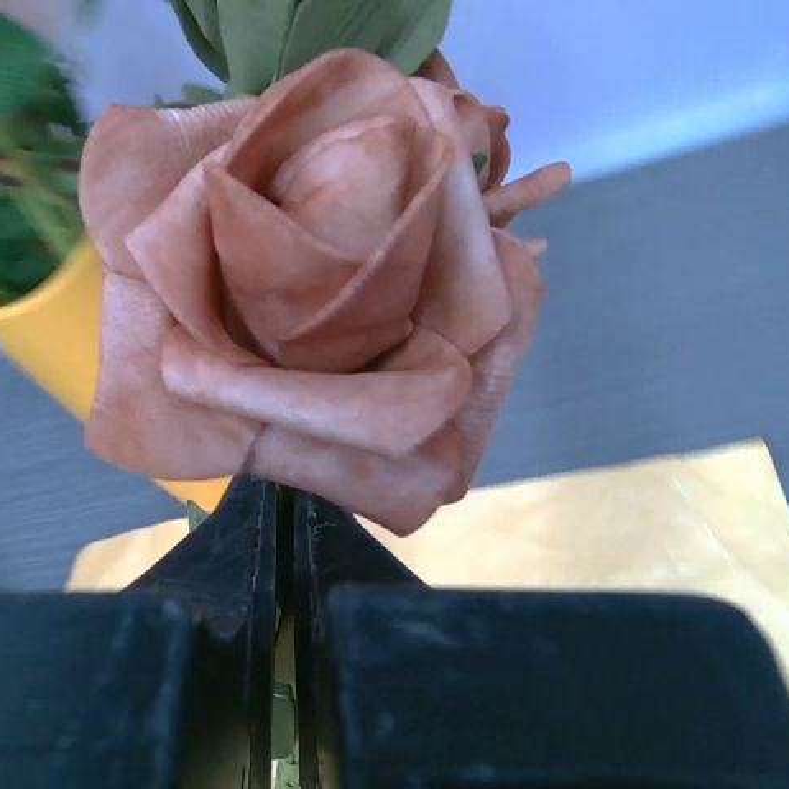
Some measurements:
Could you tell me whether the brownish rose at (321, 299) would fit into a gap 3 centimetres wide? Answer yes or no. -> no
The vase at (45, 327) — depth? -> 34.2 centimetres
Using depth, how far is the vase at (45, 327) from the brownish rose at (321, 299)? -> 29.4 centimetres
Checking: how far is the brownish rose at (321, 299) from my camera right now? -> 7.8 centimetres
